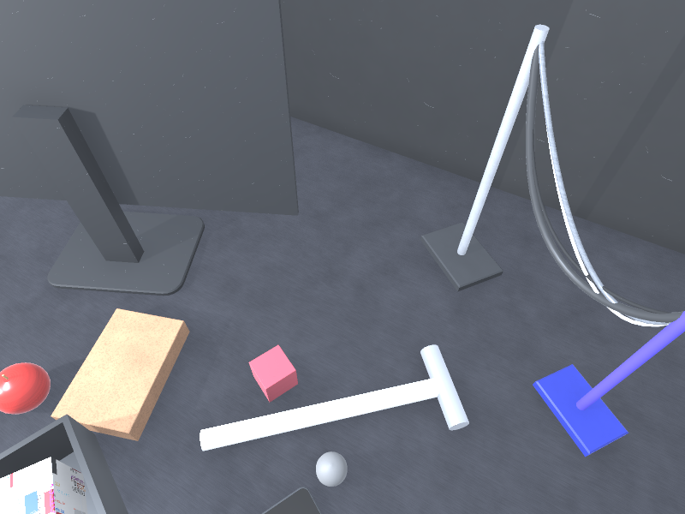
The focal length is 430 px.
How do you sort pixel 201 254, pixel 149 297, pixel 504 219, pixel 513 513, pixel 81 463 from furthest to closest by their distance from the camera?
pixel 504 219 → pixel 201 254 → pixel 149 297 → pixel 513 513 → pixel 81 463

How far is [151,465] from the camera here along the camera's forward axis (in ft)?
1.75

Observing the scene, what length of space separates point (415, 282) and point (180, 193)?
387 millimetres

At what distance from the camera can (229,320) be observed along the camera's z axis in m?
0.66

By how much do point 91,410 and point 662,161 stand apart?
2.911 ft

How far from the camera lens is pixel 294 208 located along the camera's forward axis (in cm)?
62.8

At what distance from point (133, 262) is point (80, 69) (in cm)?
32.3

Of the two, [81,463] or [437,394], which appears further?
[437,394]

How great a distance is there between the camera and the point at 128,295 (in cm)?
68.8

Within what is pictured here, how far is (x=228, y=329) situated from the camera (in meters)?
0.65

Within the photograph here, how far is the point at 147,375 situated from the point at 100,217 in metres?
0.24

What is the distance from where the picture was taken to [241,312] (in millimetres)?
671

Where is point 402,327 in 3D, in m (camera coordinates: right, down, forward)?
(0.092, 0.107, 0.659)

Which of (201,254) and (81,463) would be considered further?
(201,254)

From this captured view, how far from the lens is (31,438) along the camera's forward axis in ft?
1.57

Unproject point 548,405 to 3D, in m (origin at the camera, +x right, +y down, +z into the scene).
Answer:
(0.277, 0.200, 0.584)

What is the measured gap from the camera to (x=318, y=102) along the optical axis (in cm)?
93.2
